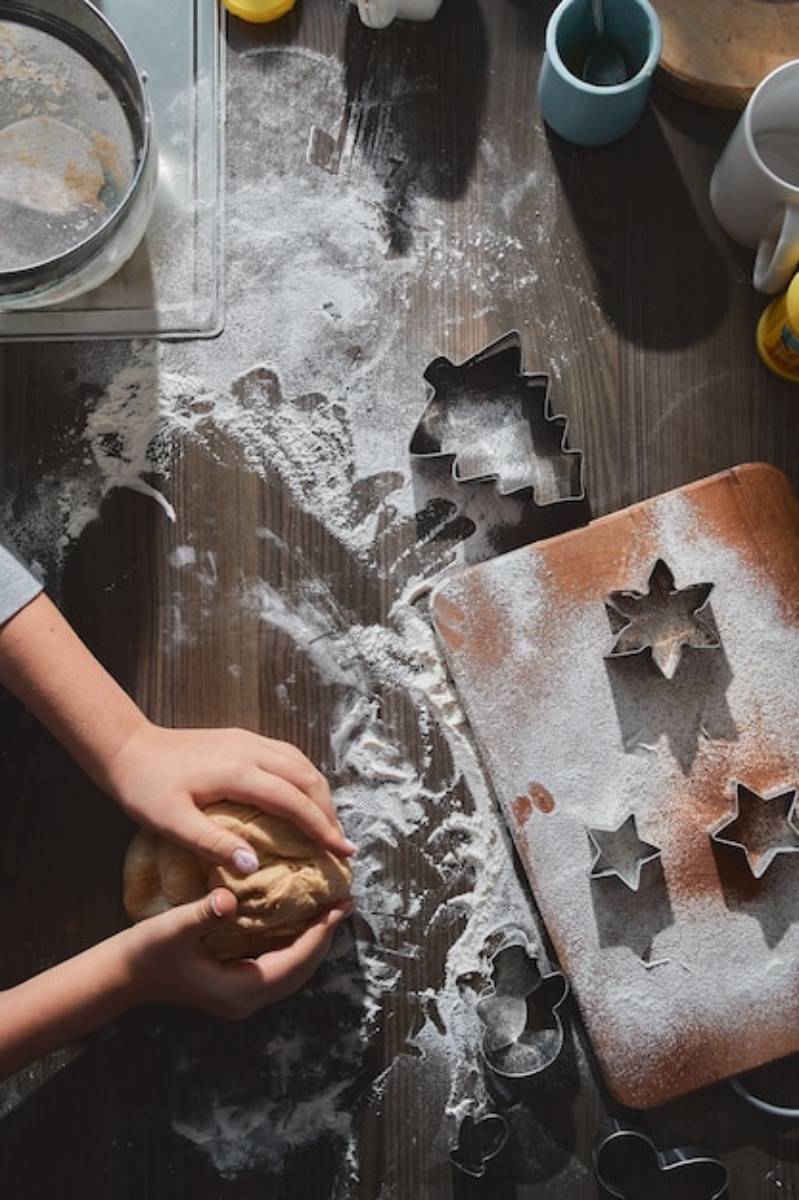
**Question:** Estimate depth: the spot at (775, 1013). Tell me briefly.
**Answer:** 1.035m or so.

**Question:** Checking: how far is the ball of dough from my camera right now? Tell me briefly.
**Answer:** It's roughly 0.985m from the lens.

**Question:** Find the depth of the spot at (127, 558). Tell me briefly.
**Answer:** Maybe 1.073m.

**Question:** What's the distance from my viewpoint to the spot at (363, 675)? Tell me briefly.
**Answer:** That's 1.066m.

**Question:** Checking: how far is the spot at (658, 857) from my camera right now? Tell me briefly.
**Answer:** About 1.045m.

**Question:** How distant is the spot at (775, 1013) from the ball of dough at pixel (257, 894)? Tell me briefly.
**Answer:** Just about 0.308m.

